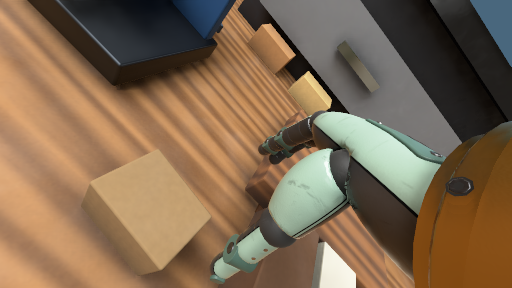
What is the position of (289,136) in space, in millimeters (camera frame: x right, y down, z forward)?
(23, -5, 140)

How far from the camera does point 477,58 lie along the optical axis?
1.276ft

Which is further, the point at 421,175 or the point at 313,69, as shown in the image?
the point at 313,69

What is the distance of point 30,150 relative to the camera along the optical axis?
0.149m

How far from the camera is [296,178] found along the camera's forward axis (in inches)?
3.14

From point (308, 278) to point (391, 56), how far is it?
47.0cm

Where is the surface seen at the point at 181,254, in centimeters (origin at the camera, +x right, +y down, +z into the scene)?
(-6.6, 9.8, 18.1)

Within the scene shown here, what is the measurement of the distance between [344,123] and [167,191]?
0.128m

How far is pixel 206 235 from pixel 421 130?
0.546 m

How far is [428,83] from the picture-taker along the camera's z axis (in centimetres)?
48.0

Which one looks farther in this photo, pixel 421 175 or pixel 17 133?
pixel 17 133

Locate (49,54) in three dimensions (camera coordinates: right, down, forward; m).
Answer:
(-0.191, -0.083, 0.189)

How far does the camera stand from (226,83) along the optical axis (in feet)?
1.162

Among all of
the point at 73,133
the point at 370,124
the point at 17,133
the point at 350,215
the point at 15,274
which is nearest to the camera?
the point at 370,124

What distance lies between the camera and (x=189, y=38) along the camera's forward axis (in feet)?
0.935

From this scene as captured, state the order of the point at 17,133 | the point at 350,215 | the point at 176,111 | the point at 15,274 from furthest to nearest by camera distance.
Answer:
the point at 350,215 > the point at 176,111 > the point at 17,133 > the point at 15,274

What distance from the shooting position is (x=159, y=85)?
0.256 m

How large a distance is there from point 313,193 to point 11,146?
8.11 inches

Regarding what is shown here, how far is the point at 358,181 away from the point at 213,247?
0.182 meters

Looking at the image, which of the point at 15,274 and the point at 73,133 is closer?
the point at 15,274

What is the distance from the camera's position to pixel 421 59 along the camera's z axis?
463 mm

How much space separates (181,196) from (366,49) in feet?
1.609

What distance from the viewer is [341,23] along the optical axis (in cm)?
44.4
